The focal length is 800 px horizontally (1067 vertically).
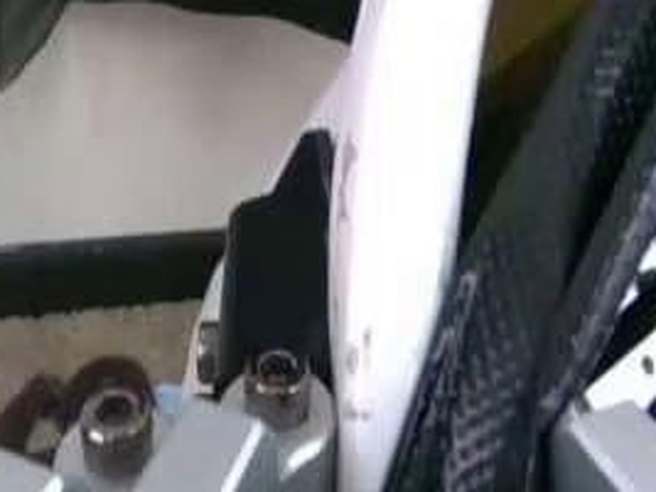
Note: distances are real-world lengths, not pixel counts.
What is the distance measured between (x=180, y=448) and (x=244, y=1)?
1.218 feet

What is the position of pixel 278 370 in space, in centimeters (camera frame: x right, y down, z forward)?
(-0.6, 1.1, 9.5)

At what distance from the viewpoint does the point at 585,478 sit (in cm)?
8.3

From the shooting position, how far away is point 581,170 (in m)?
0.09

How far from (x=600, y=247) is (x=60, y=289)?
51.3 centimetres

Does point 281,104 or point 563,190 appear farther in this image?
point 281,104

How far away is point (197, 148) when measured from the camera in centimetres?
52.2

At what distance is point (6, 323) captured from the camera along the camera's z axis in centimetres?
55.5

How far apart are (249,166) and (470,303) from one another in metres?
0.47

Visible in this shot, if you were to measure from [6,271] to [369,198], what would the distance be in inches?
19.26

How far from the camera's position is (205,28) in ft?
1.55

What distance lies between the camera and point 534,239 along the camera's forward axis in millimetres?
86

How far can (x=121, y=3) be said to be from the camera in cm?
42.6

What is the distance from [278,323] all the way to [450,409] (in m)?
0.03

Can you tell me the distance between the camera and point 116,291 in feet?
1.88

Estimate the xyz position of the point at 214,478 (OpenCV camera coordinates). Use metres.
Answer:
(-0.011, 0.017, 0.077)

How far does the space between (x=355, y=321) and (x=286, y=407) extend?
0.01 m

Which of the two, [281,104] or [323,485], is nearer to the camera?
[323,485]

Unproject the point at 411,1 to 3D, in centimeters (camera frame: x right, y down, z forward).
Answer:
(0.9, -1.9, 8.2)

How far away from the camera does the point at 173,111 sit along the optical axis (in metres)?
0.50
